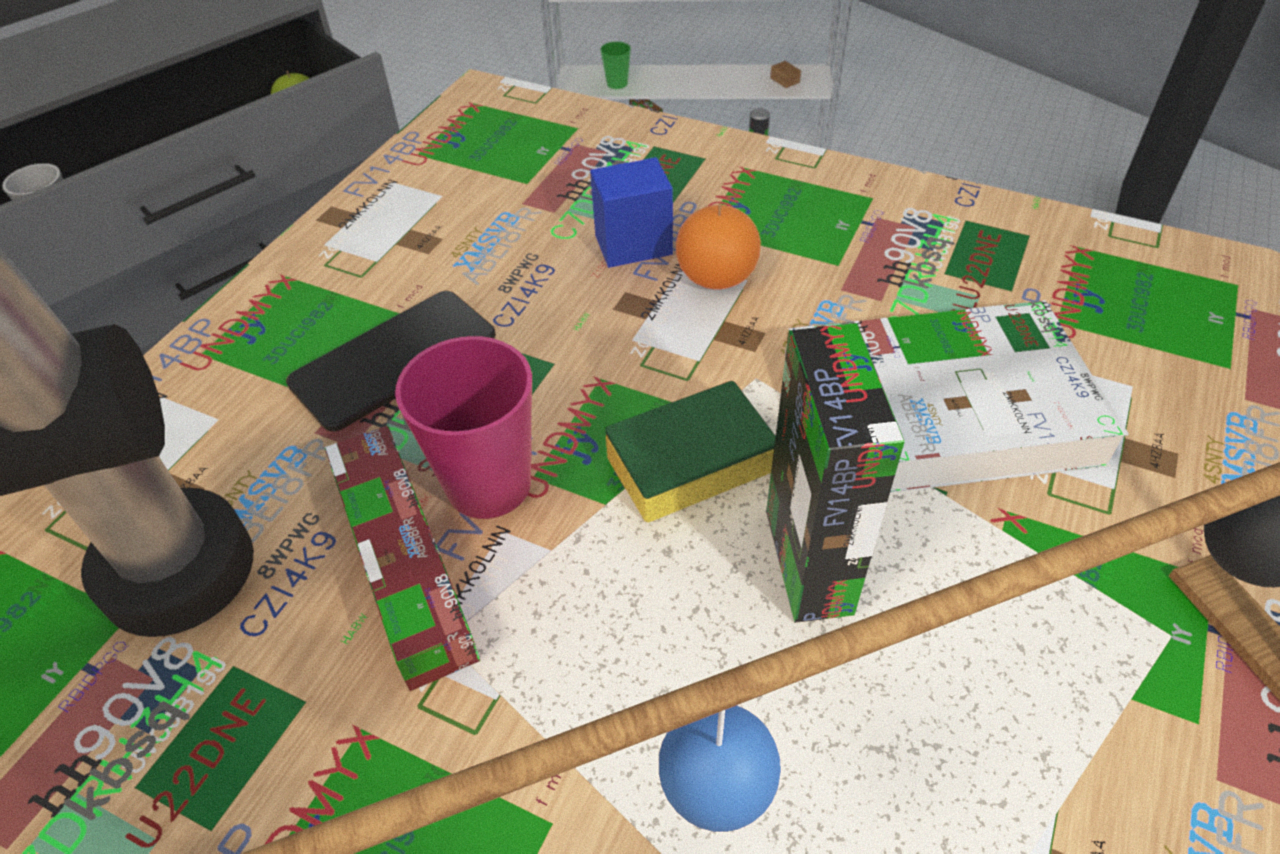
how far away is the box located at <401, 560> from the camera in this shot

roughly 57.7 cm

Say the depth of the ball located at <721, 771>.

roughly 28.6 cm

Where along the depth axis is the phone located at <380, 360>, counting from the camera?

roughly 73.6 cm

Who's farther from the camera here, the point at <58, 324> or the point at <125, 173>?

the point at <125, 173>

how about the point at <132, 514>, is it farther than 90 cm from the camera
Write 1 for yes and 0 for no.

0

In this photo, does the point at <656, 570> lie less than 30 cm from the point the shot was taken from? Write 1 for yes and 0 for no.

0

What depth would a depth sensor at the camera report for the point at <289, 793>?

roughly 52.3 cm

